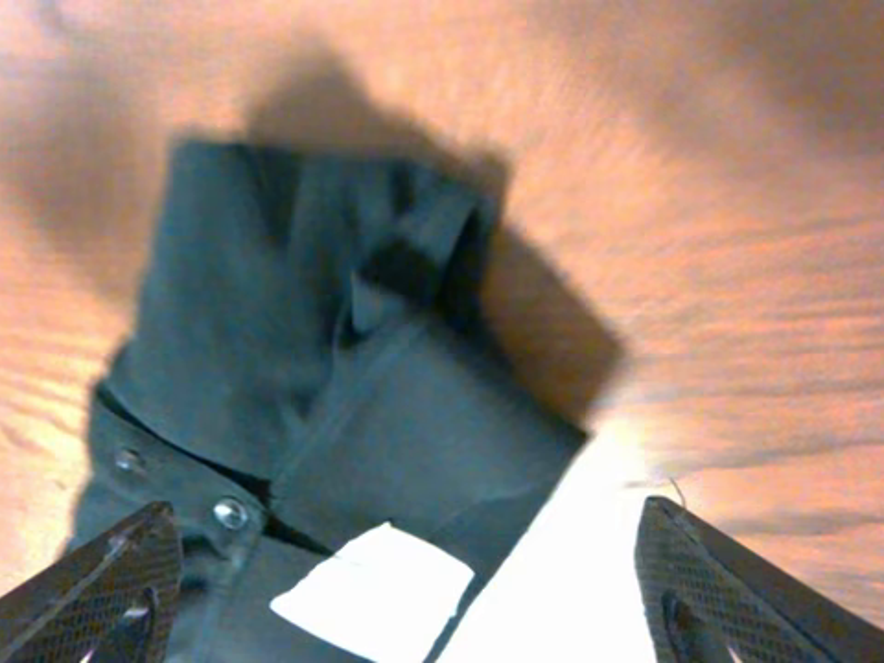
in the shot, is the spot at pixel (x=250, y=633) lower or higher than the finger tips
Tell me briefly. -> In the shot, the spot at pixel (x=250, y=633) appears lower than the finger tips.
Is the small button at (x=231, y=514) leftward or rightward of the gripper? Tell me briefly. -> Hmm, left.
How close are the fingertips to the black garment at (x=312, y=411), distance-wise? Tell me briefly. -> Estimated at 0.116 metres.
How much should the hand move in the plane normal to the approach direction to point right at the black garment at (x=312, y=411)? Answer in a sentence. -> Move 0.032 metres left and 0.040 metres down.
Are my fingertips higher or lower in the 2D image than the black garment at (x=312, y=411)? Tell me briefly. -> The fingertips are lower in the 2D image.
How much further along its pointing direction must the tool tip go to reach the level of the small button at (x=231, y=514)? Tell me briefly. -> Roughly 0.096 metres ahead of the tips.
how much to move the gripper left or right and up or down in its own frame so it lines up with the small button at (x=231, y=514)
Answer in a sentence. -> Shift 0.063 metres left and 0.079 metres down.
